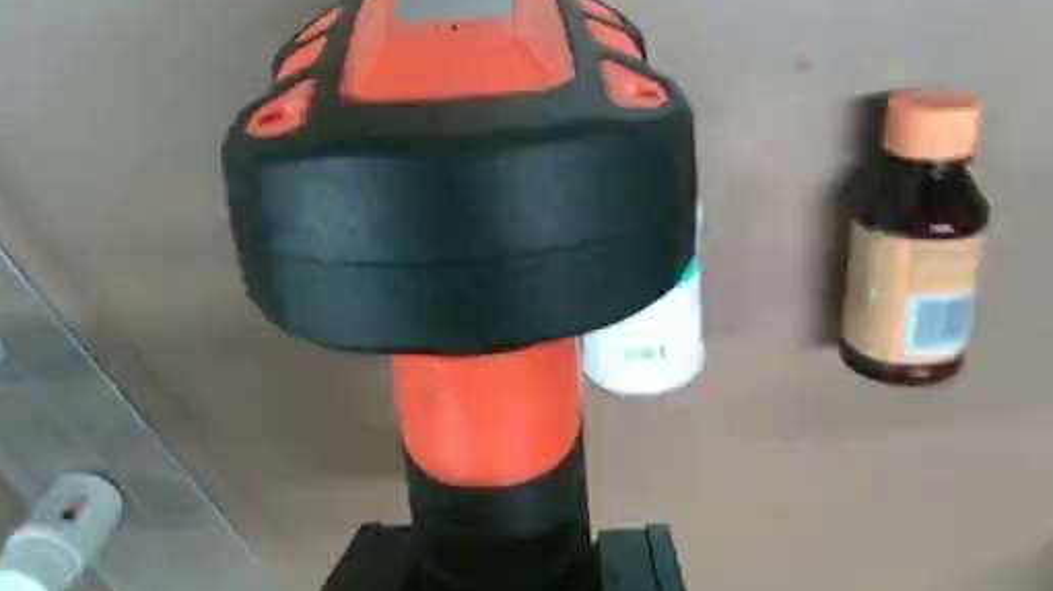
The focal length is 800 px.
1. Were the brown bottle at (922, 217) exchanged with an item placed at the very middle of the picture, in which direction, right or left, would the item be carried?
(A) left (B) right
B
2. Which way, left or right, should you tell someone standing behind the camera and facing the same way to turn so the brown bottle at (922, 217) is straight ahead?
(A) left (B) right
B
